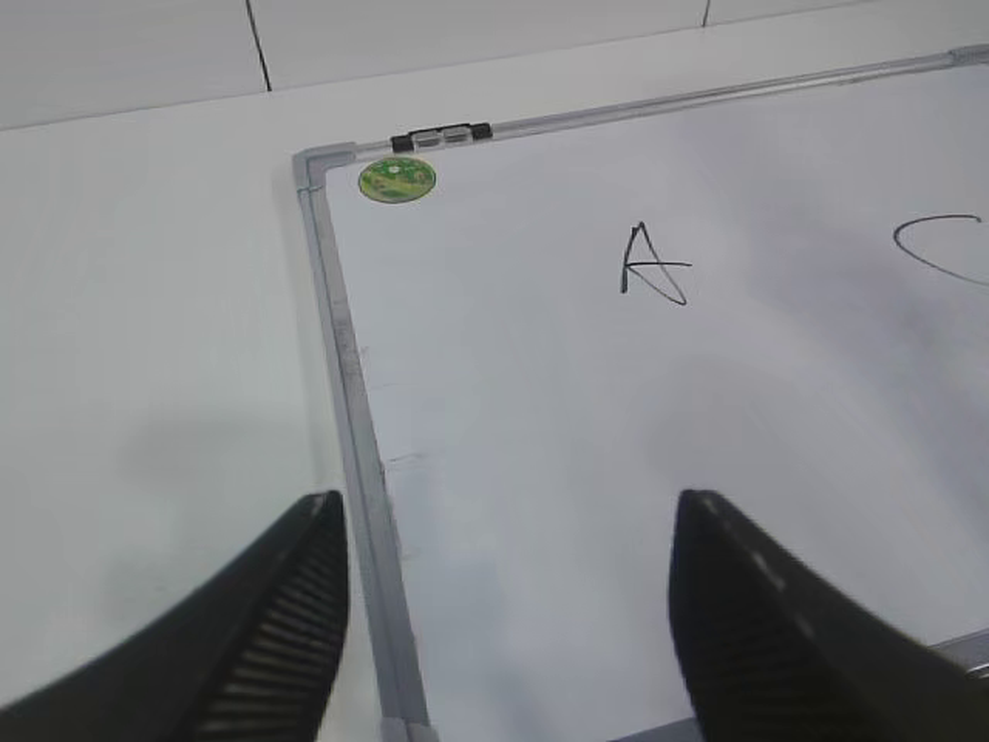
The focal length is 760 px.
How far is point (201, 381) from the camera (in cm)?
43.0
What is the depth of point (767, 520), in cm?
35.6
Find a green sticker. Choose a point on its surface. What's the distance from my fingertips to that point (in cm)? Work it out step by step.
Where the fingertips would meet: at (508, 546), depth ≈ 12.0 cm
Green sticker: at (396, 178), depth ≈ 55.0 cm
Forward = object depth - fingertip depth = 55.0 - 12.0 = 43.0 cm
Right of the fingertips ≈ -7.3 cm
Down from the fingertips ≈ -15.3 cm
Straight-line distance = √(forward² + right² + down²) = √(43.0² + (-7.3)² + (-15.3)²) = 46.2 cm
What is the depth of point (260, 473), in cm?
38.5
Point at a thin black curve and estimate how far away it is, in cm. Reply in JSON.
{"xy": [969, 217], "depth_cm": 50.3}
